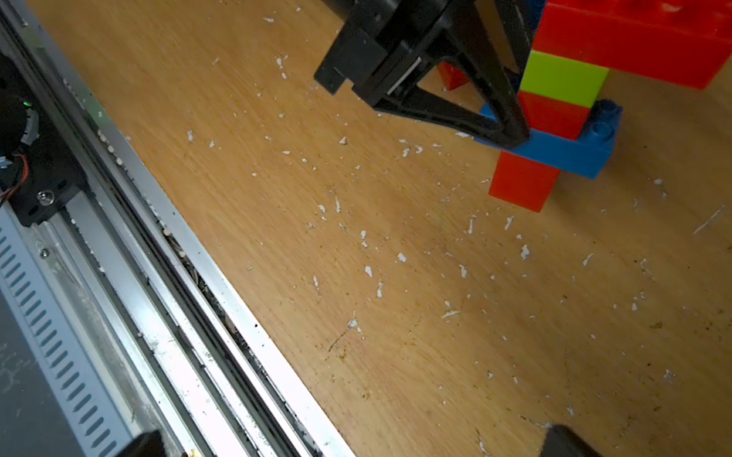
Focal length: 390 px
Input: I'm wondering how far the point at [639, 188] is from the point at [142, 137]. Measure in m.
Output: 0.443 m
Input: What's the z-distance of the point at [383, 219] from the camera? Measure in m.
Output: 0.336 m
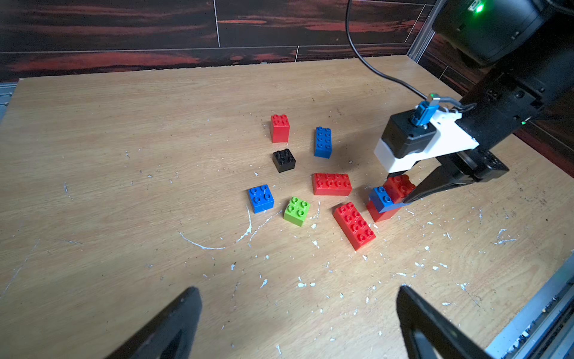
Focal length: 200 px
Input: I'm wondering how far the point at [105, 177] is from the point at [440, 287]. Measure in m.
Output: 0.523 m
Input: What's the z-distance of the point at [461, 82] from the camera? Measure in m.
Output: 0.673 m
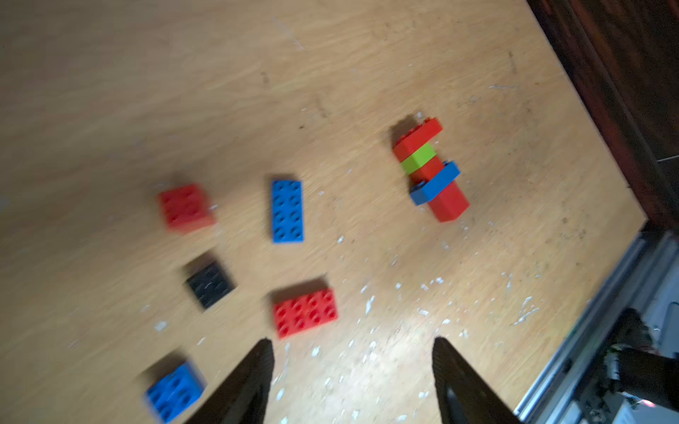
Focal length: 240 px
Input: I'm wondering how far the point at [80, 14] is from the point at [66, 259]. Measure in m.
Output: 0.226 m
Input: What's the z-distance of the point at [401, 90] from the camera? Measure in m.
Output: 0.344 m
